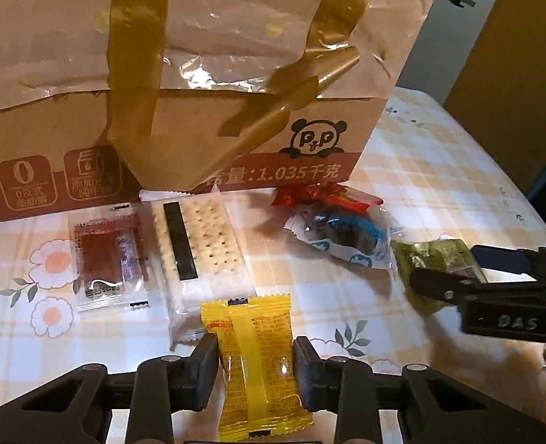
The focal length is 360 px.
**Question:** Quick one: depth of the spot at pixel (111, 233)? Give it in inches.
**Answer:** 8.3 in

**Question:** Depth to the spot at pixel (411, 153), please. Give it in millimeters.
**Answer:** 386 mm

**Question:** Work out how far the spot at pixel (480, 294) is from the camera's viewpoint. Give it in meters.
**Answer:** 0.167 m

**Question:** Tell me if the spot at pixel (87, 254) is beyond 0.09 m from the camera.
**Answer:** Yep

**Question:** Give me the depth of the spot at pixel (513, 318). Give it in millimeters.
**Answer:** 150 mm

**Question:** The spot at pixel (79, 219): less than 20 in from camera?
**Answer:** Yep

